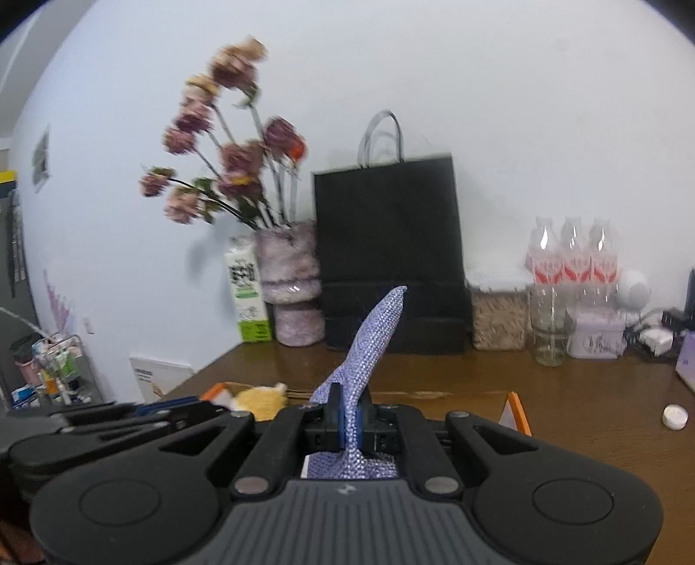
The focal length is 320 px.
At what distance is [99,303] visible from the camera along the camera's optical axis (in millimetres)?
1113

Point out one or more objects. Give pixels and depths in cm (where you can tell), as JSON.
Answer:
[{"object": "purple woven cloth", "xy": [374, 339], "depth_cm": 14.9}, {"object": "white cap", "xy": [674, 417]}, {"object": "glass", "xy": [550, 335]}]

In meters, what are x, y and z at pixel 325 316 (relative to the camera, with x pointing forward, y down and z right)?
(0.604, 0.004, -0.044)

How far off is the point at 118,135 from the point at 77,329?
109.1cm

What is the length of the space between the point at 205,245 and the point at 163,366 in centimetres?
53.1

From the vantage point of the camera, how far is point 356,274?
1.841 feet

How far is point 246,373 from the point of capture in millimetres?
558

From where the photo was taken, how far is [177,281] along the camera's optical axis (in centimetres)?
88.0

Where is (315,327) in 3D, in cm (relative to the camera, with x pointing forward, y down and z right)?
(65.0, 2.8, -6.7)

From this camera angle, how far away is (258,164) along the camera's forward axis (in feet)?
1.571

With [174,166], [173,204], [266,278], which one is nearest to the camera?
[173,204]

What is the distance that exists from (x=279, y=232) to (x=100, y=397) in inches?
64.72

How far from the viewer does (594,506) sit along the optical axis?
3.9 centimetres

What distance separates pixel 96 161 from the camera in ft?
2.847

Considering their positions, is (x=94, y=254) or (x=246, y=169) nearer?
(x=246, y=169)

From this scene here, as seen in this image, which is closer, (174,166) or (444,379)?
(444,379)

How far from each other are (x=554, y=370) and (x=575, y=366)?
0.046m

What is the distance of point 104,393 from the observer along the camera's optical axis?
1374 millimetres
